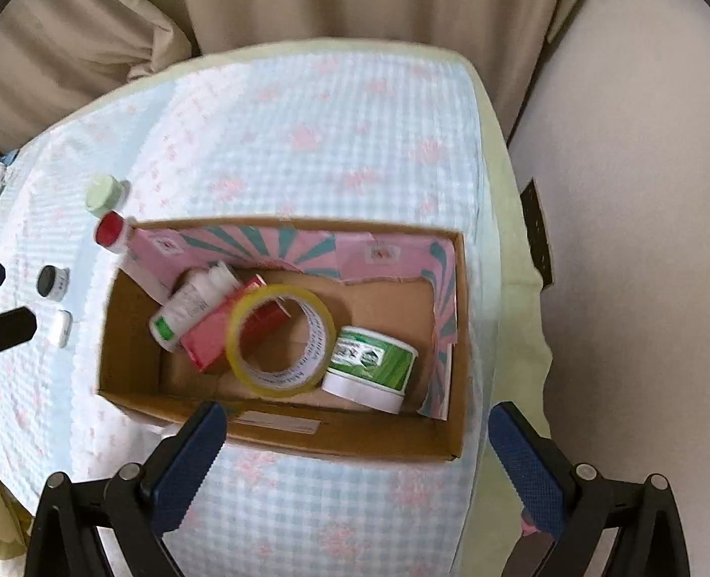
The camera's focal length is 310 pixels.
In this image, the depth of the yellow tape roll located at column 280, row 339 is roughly 30 cm.
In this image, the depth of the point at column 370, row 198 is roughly 34 cm.
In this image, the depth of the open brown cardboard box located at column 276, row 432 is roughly 20 cm.
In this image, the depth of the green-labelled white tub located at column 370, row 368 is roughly 22 cm.
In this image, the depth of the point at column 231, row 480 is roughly 26 cm.
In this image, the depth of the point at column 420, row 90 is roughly 41 cm.
